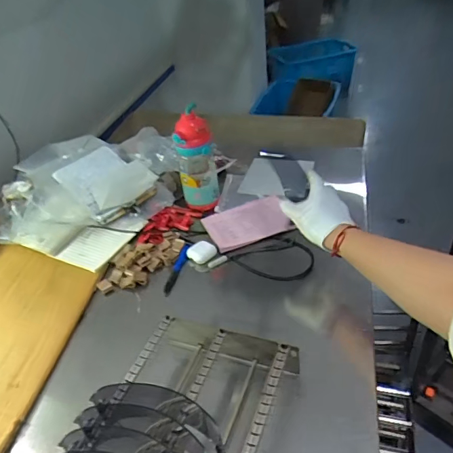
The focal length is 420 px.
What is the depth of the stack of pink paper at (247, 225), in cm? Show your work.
Edges: (209, 236), (282, 210)
Real size across the view ≈ 15.8 cm
Size in pixels = √((282 − 209)² + (236 − 210)²) = 77 px
Distance from the camera = focal length × real size ÷ size in pixels = 420 × 15.8 ÷ 77 = 86.2 cm
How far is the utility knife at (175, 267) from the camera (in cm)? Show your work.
Edges: (189, 244), (164, 294)
Real size across the view ≈ 10.2 cm
Size in pixels = √((189 − 164)² + (294 − 244)²) = 56 px
Distance from the camera = focal length × real size ÷ size in pixels = 420 × 10.2 ÷ 56 = 76.5 cm
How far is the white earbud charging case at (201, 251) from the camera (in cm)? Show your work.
Edges: (190, 260), (212, 244)
Real size across the view ≈ 5.1 cm
Size in pixels = √((212 − 190)² + (260 − 244)²) = 27 px
Distance from the camera = focal length × real size ÷ size in pixels = 420 × 5.1 ÷ 27 = 79.3 cm
